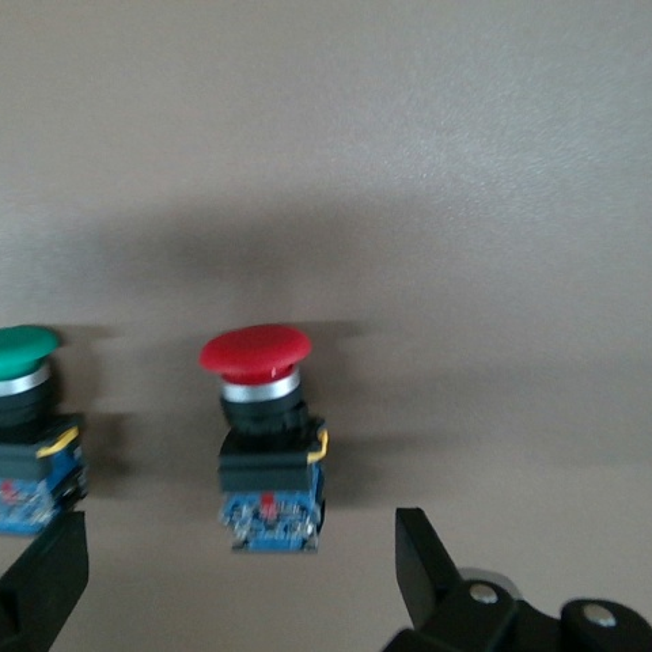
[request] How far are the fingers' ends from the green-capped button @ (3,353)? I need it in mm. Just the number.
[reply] 107
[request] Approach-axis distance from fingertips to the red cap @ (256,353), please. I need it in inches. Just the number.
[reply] 0.9
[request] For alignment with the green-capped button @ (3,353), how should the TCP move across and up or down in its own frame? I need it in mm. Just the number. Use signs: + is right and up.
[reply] -90, 46
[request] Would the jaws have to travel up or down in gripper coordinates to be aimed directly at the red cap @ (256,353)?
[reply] up
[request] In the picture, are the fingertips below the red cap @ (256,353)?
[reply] yes
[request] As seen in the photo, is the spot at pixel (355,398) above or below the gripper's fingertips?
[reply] above
